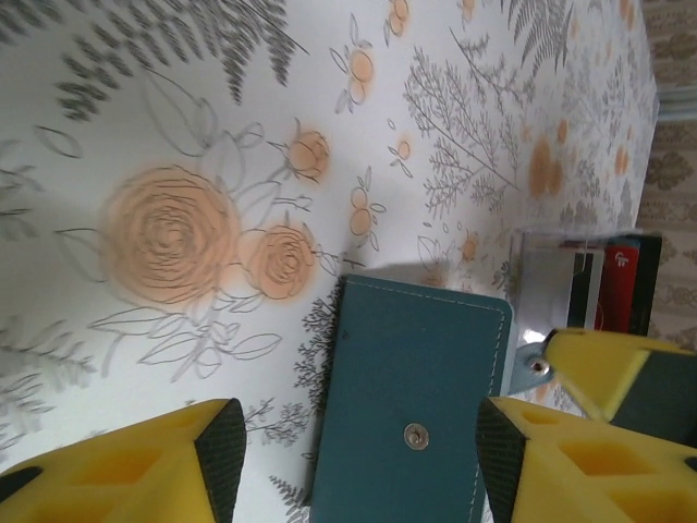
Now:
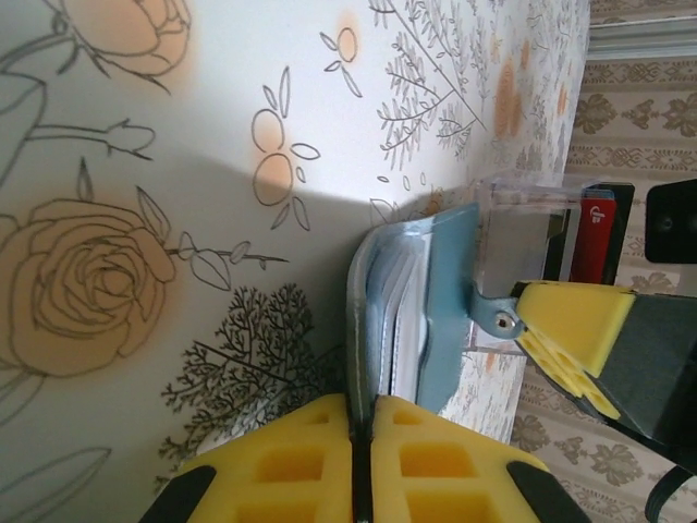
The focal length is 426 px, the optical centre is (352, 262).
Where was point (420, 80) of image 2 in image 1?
[456, 162]
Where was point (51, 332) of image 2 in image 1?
[269, 278]
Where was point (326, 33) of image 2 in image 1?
[391, 146]
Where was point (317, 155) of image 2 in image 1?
[384, 209]
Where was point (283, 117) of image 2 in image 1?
[367, 190]
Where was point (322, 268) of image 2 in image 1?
[385, 274]
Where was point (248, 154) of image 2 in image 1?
[348, 209]
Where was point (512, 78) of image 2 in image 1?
[548, 151]
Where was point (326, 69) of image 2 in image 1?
[391, 164]
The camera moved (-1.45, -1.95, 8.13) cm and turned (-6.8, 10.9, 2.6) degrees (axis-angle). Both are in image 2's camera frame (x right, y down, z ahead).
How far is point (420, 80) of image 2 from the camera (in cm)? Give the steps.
Match in image 1: (456, 162)
Lens distortion: small
Corrected for the turn = (456, 162) rotated by (6.8, -10.9, -2.6) degrees = (369, 107)
Parallax in x = 369 − 420 = -51 px
Pixels from centre = 369 − 352 = 17 px
Depth = (focal length × move right − pixels from centre × move ahead) ÷ parallax = (426 × (-1.45) − 17 × 8.13) ÷ (-51) = (-617.7 − 138.21) ÷ (-51) = -755.91 ÷ (-51) = 14.8 cm
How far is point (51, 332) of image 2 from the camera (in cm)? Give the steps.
Match in image 1: (269, 278)
Lens distortion: small
Corrected for the turn = (269, 278) rotated by (6.8, -10.9, -2.6) degrees = (180, 233)
Parallax in x = 180 − 51 = 129 px
Pixels from centre = 180 − 352 = -172 px
Depth = (focal length × move right − pixels from centre × move ahead) ÷ parallax = (426 × (-1.45) − (-172) × 8.13) ÷ 129 = (-617.7 − (-1398.36)) ÷ 129 = 780.66 ÷ 129 = 6.1 cm
